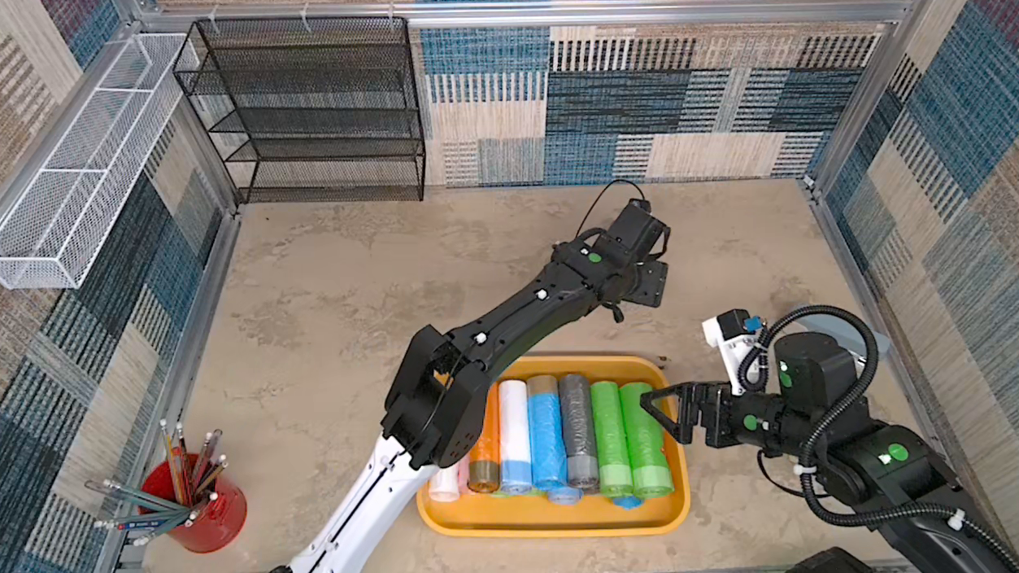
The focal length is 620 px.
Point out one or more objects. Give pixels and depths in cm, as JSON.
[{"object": "white blue-end trash bag roll", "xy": [514, 405], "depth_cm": 86.2}, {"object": "green roll beside white", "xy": [614, 462], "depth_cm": 80.6}, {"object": "red pen cup", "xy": [185, 494], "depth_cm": 78.8}]
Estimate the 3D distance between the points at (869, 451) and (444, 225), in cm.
81.1
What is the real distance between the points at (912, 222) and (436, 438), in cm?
86.0
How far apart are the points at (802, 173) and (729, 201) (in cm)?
17.7
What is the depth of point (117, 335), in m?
0.91
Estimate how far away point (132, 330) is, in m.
0.94
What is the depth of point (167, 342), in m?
1.04
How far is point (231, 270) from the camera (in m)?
1.12
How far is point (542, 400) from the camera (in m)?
0.88
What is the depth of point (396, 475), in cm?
63.3
